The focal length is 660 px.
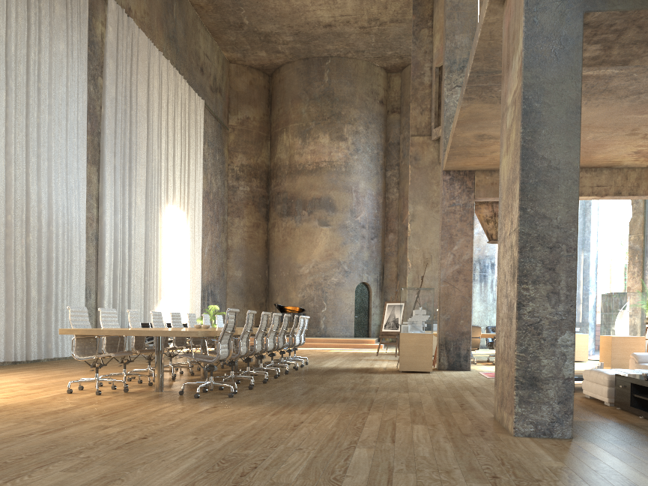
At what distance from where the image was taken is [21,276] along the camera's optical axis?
12.3m

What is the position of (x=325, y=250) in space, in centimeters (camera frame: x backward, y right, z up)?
(-2680, 6, -30)

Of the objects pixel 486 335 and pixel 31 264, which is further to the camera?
pixel 486 335

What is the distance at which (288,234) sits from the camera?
27458 millimetres

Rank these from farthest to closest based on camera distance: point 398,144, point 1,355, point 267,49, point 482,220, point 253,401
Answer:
point 398,144
point 267,49
point 482,220
point 1,355
point 253,401

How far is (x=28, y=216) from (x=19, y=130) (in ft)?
5.13

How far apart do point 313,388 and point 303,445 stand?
165 inches

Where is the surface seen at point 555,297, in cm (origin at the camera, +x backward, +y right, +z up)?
(-513, 179, -42)

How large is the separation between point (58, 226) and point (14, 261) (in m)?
1.71

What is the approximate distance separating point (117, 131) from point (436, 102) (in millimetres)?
9153

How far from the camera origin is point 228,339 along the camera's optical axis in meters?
7.73

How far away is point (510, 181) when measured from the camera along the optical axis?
5721mm

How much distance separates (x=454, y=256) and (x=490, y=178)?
1.62m

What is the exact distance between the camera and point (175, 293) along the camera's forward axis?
20.7m

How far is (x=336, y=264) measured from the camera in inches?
1053

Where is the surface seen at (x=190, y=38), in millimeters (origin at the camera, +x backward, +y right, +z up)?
(-23395, -4518, 6810)

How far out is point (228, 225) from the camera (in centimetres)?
2766

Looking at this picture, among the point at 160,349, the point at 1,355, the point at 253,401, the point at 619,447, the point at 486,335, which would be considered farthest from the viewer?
the point at 486,335

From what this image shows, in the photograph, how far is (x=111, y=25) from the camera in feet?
54.8

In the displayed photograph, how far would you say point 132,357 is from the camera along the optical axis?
15.3 meters

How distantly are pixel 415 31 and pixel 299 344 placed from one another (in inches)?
461

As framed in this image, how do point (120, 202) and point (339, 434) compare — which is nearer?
point (339, 434)

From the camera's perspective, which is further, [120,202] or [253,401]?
[120,202]
